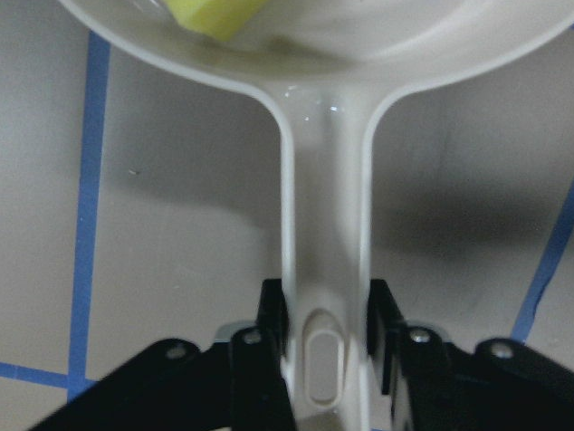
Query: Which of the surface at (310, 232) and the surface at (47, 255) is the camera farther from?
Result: The surface at (47, 255).
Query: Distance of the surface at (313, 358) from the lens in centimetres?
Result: Around 15.0 centimeters.
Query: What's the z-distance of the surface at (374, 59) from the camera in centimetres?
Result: Around 16.5 centimeters.
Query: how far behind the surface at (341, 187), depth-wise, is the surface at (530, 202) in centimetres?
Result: Around 4.9 centimeters.
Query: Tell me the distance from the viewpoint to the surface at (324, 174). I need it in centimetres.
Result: Around 15.3 centimeters.
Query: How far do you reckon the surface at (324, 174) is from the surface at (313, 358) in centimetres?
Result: Around 6.6 centimeters.
